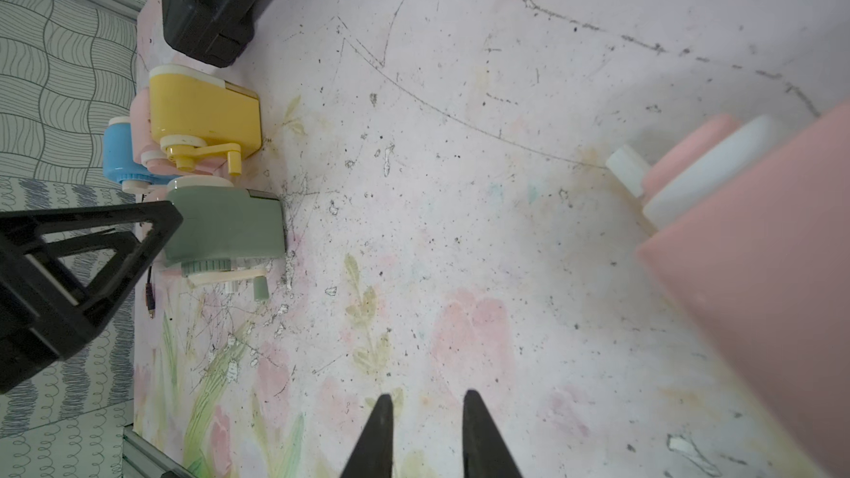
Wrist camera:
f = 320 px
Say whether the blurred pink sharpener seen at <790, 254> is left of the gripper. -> No.
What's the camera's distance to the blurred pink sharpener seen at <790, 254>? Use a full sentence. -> From the look of it, the blurred pink sharpener seen at <790, 254> is 67 mm from the camera.
